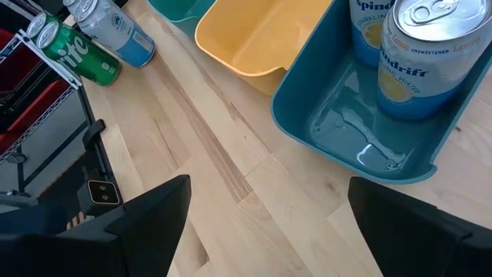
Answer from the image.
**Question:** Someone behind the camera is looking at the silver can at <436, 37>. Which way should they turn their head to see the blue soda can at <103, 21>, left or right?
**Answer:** Left.

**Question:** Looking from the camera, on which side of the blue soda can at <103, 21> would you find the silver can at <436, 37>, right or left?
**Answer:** Right.

